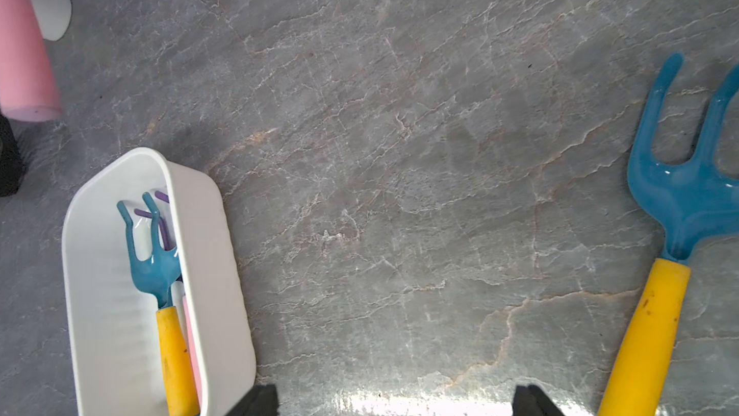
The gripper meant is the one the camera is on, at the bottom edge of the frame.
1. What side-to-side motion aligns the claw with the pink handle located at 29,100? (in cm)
19.2 cm to the left
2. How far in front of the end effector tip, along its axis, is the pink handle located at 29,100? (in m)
0.121 m
